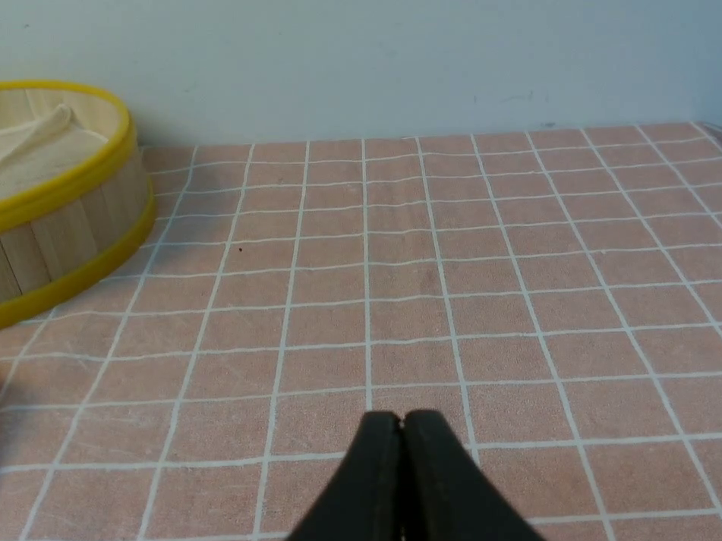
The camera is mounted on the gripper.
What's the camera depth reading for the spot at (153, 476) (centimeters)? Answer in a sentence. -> I'd say 31.7 centimeters.
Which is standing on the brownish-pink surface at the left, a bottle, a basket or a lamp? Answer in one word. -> Basket
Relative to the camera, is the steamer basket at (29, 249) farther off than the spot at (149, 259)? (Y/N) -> N
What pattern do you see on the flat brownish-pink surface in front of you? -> It has a grid of pale lines, like square tiles.
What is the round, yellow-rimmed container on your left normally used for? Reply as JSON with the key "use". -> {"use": "holding things"}
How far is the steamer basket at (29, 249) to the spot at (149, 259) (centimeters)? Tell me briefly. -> Approximately 8.2 centimeters.
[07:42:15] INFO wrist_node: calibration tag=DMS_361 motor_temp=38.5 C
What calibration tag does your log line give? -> The calibration tag in the log line is DMS_361.
